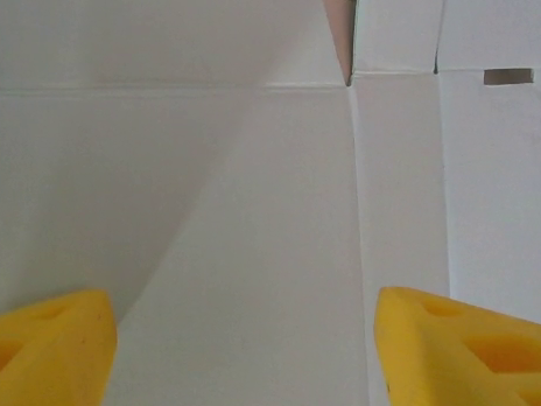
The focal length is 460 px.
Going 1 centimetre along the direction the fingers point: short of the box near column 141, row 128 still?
yes

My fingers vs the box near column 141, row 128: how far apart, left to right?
From here, 0.022 metres to the left.

